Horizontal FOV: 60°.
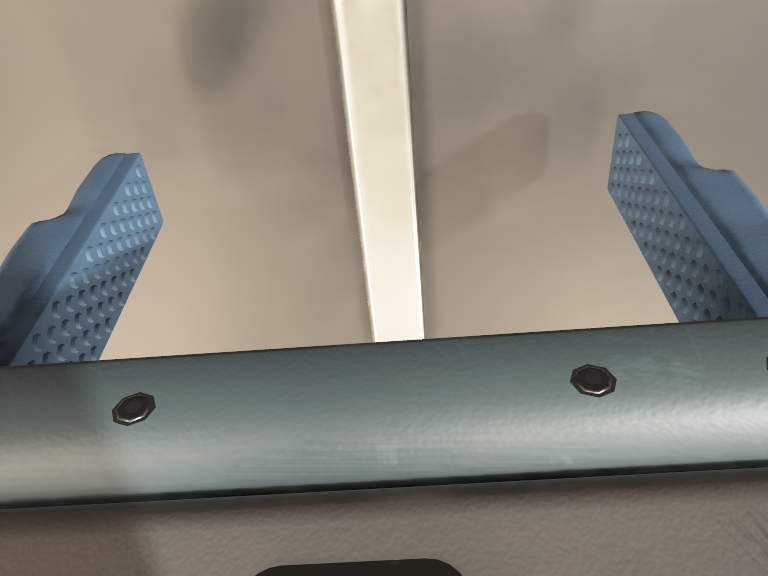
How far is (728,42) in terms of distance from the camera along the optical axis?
0.17 metres

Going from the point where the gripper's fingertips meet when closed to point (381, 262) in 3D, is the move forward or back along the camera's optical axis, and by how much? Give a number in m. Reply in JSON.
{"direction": "forward", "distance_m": 0.041}

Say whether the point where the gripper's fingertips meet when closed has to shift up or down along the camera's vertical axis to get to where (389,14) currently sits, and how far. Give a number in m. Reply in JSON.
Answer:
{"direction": "up", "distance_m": 0.037}

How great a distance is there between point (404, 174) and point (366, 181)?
0.01 m

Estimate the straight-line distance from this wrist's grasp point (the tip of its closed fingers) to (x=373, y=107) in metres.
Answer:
0.02

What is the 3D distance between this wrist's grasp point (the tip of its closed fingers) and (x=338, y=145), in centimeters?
3.1

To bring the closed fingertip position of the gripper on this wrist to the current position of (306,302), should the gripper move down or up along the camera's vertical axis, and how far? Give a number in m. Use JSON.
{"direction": "down", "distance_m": 0.033}

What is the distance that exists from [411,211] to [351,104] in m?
0.04

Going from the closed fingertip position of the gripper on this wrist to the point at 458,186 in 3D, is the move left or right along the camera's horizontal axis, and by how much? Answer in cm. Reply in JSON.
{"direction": "right", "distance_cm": 2.3}

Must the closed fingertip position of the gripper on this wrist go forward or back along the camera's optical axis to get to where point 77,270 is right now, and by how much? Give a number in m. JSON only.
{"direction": "back", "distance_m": 0.037}

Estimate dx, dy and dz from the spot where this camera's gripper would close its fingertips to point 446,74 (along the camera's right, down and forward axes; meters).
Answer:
(0.018, -0.028, 0.014)

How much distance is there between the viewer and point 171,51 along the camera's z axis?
0.17 metres

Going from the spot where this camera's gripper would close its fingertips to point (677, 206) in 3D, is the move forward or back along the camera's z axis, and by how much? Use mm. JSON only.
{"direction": "back", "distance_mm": 39}

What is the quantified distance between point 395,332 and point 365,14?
0.10 meters

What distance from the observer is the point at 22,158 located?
0.622ft

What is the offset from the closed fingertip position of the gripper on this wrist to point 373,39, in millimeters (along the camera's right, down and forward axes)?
(-1, -32, 1)

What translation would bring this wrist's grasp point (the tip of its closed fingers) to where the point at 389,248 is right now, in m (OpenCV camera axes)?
(0.003, 0.017, 0.038)

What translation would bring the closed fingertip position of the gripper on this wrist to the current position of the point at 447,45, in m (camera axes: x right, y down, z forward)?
(0.018, -0.034, 0.010)

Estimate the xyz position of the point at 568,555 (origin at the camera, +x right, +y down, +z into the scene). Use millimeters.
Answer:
(15, 22, 56)

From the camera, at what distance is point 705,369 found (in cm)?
7.2
